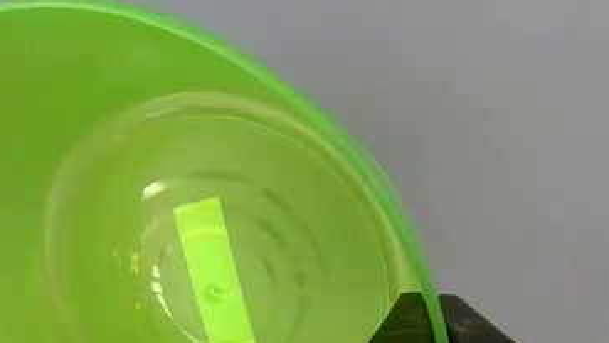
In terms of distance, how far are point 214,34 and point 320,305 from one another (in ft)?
0.379

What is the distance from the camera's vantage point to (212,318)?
0.509ft

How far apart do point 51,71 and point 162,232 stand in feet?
0.162

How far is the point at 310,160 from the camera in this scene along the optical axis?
0.465 ft

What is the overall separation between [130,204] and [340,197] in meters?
0.058

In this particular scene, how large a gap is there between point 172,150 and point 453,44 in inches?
4.09

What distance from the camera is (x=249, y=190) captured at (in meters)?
0.148

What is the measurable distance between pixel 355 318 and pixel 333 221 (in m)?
0.027

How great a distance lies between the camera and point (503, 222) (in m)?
0.187

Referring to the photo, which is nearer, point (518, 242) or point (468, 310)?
point (468, 310)

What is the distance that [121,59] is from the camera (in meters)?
0.128

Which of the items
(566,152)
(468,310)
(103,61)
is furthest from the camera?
(566,152)

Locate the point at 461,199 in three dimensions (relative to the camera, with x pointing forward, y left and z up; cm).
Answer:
(19.0, -5.7, -1.0)

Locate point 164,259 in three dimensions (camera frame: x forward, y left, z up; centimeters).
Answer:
(15.6, 3.9, -2.5)

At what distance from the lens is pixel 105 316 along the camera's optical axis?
0.524ft

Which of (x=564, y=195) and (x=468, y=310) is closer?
(x=468, y=310)

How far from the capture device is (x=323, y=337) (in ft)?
0.483

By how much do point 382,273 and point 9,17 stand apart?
98 millimetres

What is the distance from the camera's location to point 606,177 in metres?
0.177

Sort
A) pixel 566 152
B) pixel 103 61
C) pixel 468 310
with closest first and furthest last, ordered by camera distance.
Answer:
pixel 468 310, pixel 103 61, pixel 566 152

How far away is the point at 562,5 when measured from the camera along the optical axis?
0.181 m

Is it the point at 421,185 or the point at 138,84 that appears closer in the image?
the point at 138,84

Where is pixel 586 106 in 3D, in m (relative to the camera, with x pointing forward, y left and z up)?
(0.179, -0.097, 0.023)
